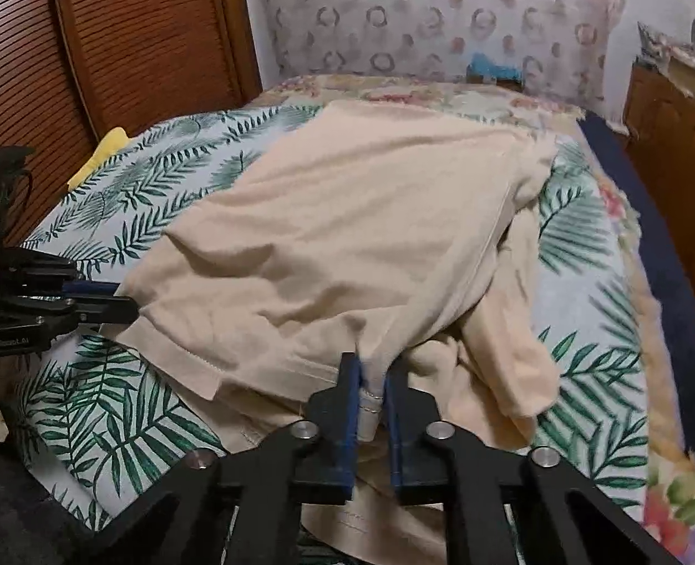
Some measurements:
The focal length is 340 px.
Q: How far away does pixel (520, 371) sit from the point where this was shot?
A: 13.9 centimeters
Q: I want the one farther from the camera, pixel (202, 327) or pixel (156, 186).
A: pixel (156, 186)
Q: Where along the depth axis is pixel (519, 463), counting from the camera?
A: 6.9 centimeters
Q: Estimate depth: pixel (87, 304).
A: 17.6 centimeters
Q: how much farther is pixel (594, 89) compared to pixel (543, 278)
A: 125.6 centimeters
Q: Straight-line distance, pixel (87, 304) to pixel (520, 371)?
A: 25.1 centimeters
